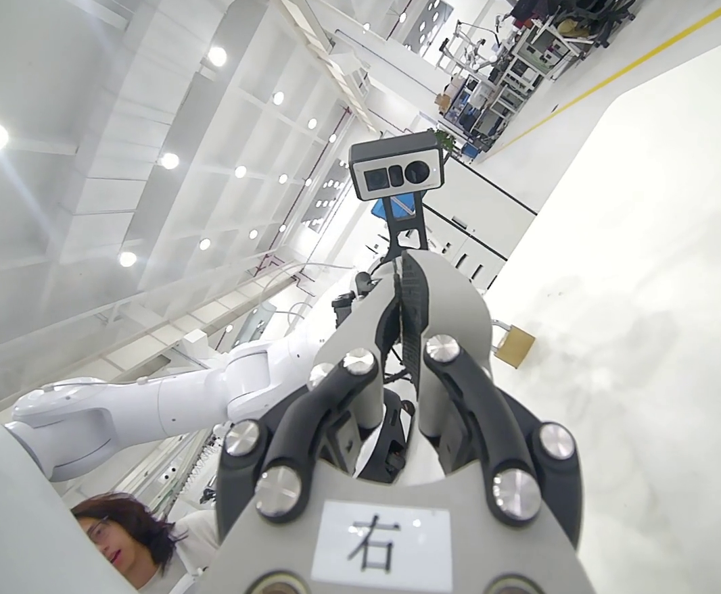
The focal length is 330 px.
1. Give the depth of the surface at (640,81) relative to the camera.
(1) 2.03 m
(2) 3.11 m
(1) 2.03 m
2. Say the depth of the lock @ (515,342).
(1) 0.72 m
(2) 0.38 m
(2) 0.38 m
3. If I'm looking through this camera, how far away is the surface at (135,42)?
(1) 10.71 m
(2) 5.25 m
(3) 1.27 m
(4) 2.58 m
(4) 2.58 m
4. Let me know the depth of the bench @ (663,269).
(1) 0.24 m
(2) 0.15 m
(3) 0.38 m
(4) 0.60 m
(1) 0.24 m
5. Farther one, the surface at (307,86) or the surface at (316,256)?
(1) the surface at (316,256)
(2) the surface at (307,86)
(1) the surface at (316,256)
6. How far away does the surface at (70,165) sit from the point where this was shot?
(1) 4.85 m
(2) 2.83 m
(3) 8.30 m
(2) 2.83 m
